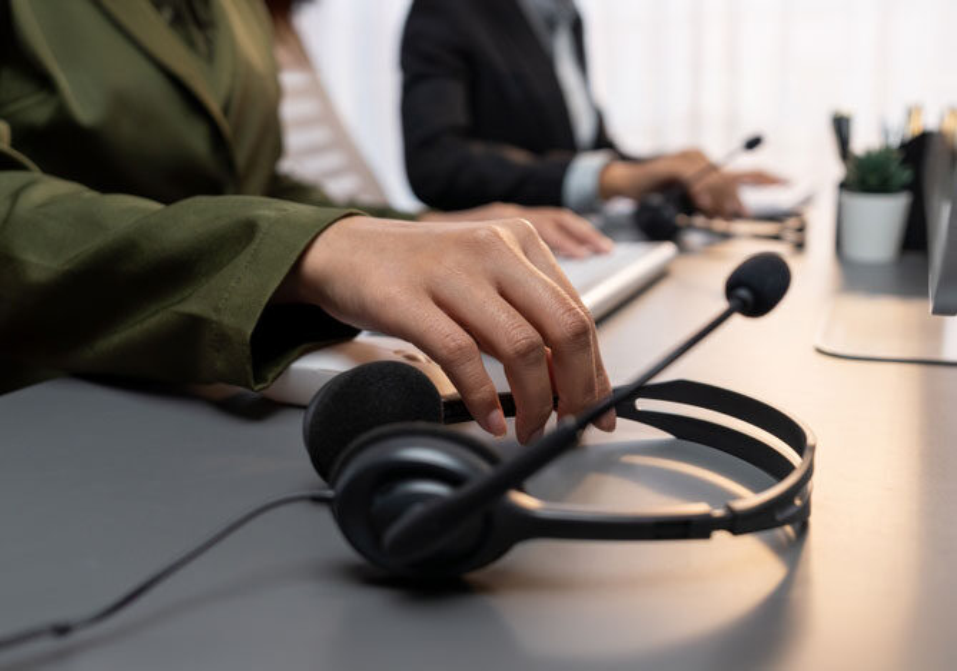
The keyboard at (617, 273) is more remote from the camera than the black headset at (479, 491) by 0.426 metres.
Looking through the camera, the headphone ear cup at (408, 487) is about 0.539 metres away.
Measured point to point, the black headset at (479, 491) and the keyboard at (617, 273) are 0.445 metres apart.
